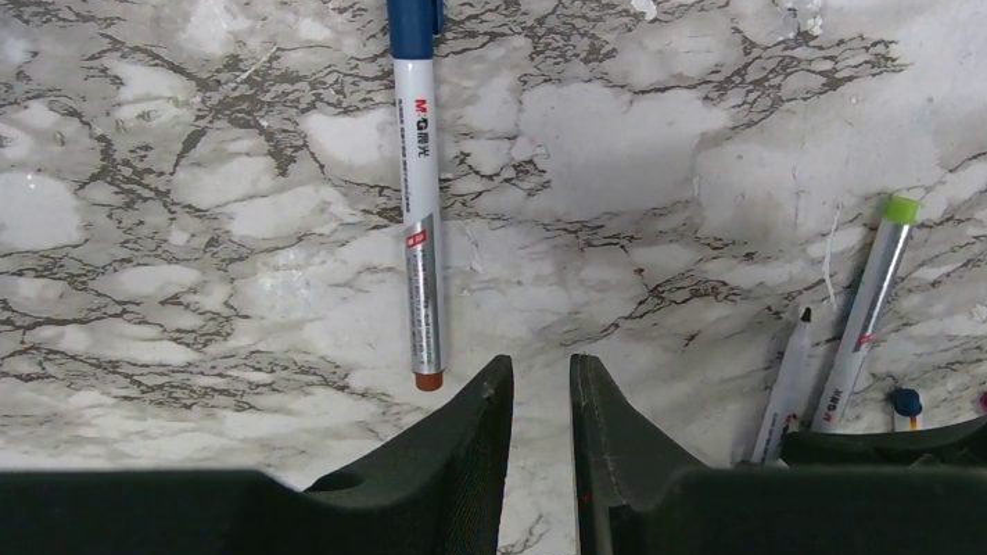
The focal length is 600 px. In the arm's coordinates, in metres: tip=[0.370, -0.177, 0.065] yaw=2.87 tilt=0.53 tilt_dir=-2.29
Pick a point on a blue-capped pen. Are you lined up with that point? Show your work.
Blue-capped pen: pixel (422, 215)
Where the gripper would land: (508, 289)
Gap right in the image ≈ -0.026 m
Gap up in the image ≈ 0.029 m
Image right, in the arm's axes = (cos(yaw), sin(yaw)) = (cos(2.87), sin(2.87)) = (-0.963, 0.268)
Image up, in the arm's axes = (-sin(yaw), cos(yaw)) = (-0.268, -0.963)
Move = gap right × image right + gap up × image up = -0.026 × (-0.963, 0.268) + 0.029 × (-0.268, -0.963) = (0.017, -0.035) m
Goal = tip + move = (0.370, -0.177) + (0.017, -0.035) = (0.387, -0.212) m
Distance to move = √(0.017² + (-0.035)²) = 0.039 m
Lined up (within 0.02 m)? 0.039 ≥ 0.02, so no
